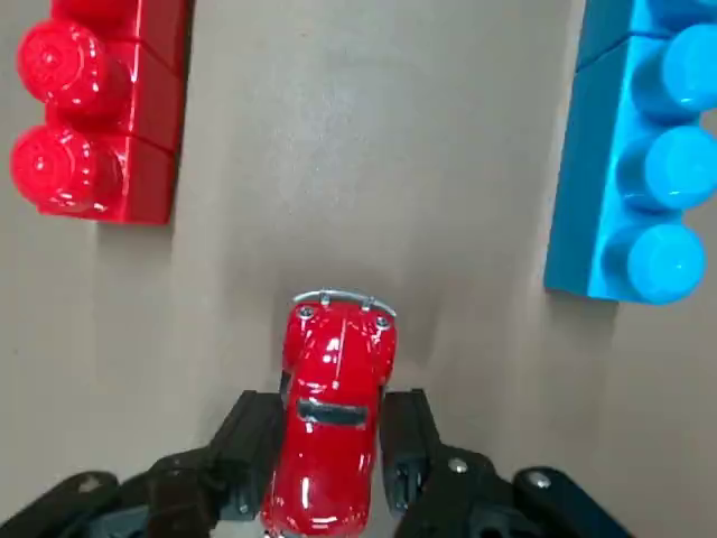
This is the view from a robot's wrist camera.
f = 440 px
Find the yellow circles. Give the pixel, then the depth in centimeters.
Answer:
not in this picture
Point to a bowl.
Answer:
not visible
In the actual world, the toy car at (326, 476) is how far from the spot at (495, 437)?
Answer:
10.2 centimetres
